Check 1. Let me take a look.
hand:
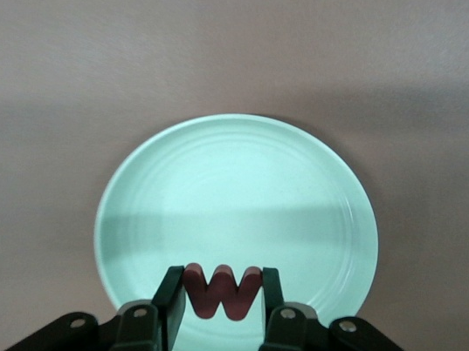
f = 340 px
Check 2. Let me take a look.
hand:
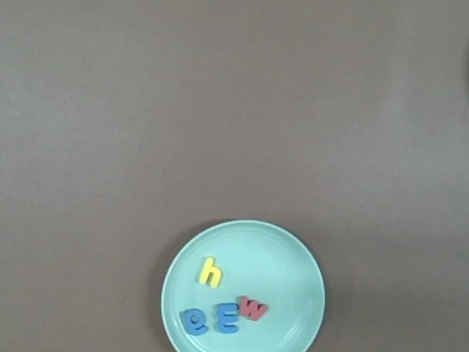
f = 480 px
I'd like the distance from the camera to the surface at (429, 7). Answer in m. 0.630 m
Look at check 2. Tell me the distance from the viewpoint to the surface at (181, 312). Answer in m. 0.572 m
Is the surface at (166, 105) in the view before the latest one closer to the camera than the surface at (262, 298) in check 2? yes
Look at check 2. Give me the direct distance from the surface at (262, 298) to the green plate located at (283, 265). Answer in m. 0.049 m
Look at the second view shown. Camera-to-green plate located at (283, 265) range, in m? 0.593 m
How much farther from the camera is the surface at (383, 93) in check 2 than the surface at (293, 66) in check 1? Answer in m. 0.389 m
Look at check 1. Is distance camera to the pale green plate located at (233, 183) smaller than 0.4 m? yes
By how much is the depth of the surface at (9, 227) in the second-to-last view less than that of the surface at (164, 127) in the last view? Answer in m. 0.299 m
